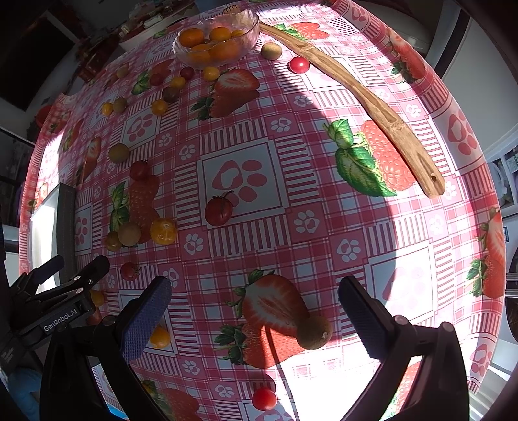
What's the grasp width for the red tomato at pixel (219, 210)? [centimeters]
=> Around 2.3 centimeters
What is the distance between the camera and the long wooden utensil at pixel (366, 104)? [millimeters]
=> Around 151 millimeters
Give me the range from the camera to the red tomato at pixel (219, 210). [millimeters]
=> Around 152 millimeters
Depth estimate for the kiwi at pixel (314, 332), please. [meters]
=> Around 0.119 meters
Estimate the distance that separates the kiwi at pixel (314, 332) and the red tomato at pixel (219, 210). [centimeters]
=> Around 11.5 centimeters
